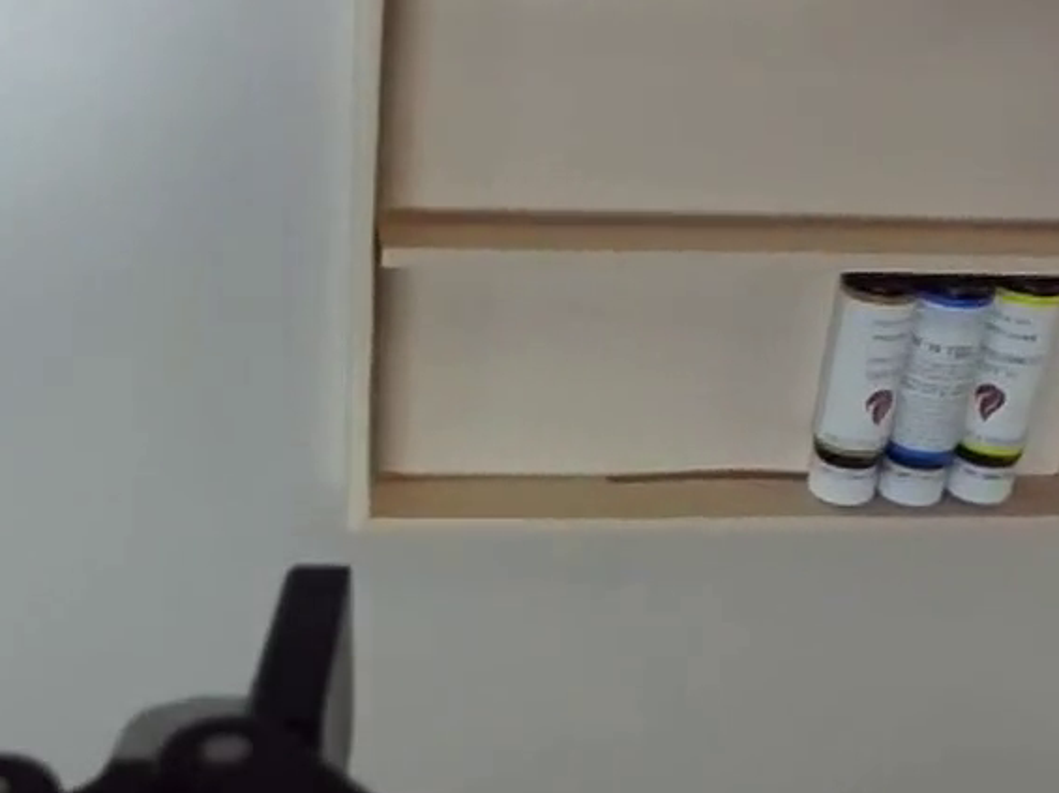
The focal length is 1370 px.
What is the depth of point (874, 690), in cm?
52.0
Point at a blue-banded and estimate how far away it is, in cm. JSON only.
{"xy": [939, 377], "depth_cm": 42.9}
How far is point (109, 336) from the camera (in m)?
0.416
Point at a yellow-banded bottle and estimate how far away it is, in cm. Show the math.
Location: (1013, 381)
Opposite edges: (972, 503), (1035, 277)
Size in pixels = √((1035 - 972)² + (503 - 277)²) = 235 px
Real size ≈ 7.8 cm
Depth = focal length · real size / size in pixels = 1370 · 7.8 / 235 = 45.5 cm
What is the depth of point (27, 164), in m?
0.388
